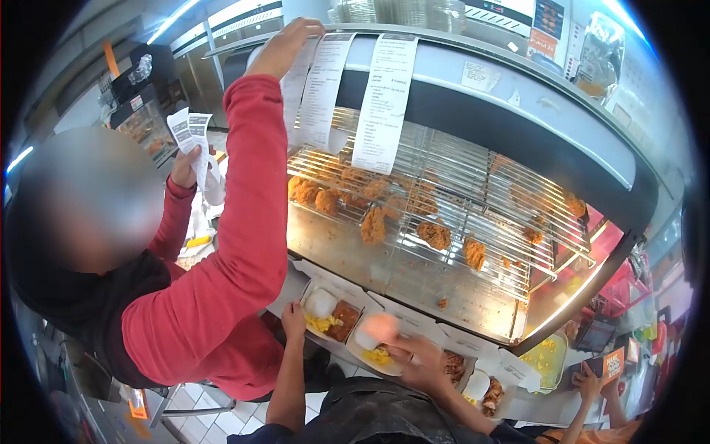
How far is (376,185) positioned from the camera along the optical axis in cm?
64.5

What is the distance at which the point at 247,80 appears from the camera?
8.17 inches

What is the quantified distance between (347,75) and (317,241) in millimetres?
466

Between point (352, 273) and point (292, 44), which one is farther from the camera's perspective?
point (352, 273)

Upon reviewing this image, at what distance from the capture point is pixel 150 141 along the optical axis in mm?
1051

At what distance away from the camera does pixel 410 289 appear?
1.821 feet

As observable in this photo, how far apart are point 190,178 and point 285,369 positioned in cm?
47.3

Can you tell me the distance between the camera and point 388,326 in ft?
1.19

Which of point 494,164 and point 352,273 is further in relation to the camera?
point 352,273

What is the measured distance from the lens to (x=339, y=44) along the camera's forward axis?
256 mm

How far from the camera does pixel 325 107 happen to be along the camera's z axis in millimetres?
295

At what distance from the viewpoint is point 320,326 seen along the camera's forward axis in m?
0.61

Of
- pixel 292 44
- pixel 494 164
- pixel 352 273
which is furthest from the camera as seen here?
pixel 352 273

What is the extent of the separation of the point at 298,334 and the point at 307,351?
0.82 m

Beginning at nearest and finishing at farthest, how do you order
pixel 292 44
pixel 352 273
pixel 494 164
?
pixel 292 44, pixel 494 164, pixel 352 273

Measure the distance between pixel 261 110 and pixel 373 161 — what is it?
6.31 inches

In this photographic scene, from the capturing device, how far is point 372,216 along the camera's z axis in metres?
0.58

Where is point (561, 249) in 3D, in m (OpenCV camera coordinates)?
(0.534, 0.052, 0.390)

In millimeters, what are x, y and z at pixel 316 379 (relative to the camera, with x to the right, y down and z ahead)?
(-145, 630, 802)

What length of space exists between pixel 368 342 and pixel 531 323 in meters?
0.49

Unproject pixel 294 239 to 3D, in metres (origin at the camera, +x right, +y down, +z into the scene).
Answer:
(-0.168, 0.031, 0.663)

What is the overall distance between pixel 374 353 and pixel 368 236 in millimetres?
324
